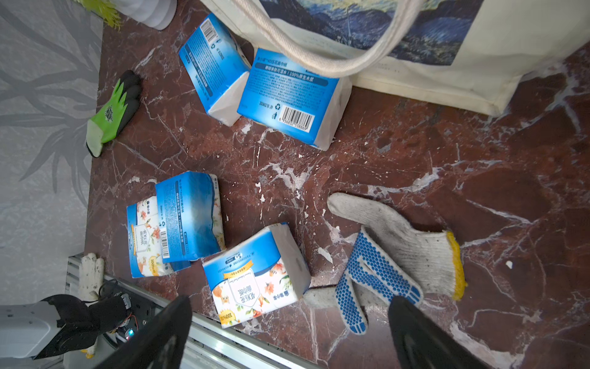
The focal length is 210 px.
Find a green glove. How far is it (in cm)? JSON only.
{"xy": [107, 123], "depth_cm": 54.6}
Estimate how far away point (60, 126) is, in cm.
60.1
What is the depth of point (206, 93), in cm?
32.6
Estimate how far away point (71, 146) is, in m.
0.624
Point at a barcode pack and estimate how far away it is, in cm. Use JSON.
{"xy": [175, 227], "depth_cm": 33.7}
